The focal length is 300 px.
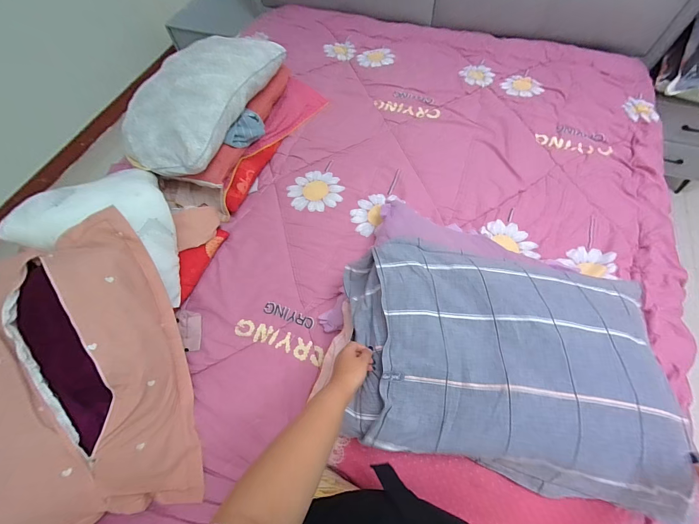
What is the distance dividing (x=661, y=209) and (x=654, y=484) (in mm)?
806

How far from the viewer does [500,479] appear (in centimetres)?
51.8

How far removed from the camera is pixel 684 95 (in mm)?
1100

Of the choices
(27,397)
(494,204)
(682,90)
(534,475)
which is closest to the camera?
(534,475)

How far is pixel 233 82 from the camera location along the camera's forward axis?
0.857 meters

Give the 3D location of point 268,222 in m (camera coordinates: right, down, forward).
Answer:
(-0.252, -0.123, 0.940)

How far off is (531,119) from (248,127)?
97.5 centimetres

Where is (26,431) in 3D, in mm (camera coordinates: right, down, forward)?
(-629, 330, 589)

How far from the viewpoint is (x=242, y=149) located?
959mm

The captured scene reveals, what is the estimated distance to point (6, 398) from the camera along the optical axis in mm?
601

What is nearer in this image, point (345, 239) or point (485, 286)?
point (485, 286)

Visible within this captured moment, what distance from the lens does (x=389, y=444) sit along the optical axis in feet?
1.621

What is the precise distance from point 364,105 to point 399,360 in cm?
99.5

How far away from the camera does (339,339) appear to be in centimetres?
69.2

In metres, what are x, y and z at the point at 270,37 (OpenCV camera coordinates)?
(-0.358, -1.017, 1.369)

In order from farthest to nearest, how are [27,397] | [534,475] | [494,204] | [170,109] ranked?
[494,204] → [170,109] → [27,397] → [534,475]

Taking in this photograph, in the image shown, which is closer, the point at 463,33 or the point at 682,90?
the point at 682,90

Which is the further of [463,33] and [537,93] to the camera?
[463,33]

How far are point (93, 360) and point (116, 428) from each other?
0.146m

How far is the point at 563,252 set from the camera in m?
0.852

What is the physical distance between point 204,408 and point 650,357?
2.994ft

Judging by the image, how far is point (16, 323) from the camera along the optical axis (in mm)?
626

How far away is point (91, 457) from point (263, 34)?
161.1 cm
